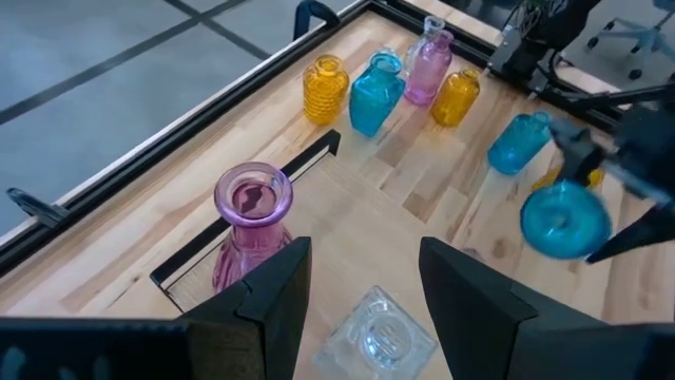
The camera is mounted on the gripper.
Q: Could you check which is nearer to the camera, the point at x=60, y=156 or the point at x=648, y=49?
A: the point at x=60, y=156
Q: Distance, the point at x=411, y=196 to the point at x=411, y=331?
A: 0.345 m
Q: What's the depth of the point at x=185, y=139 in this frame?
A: 0.515 m
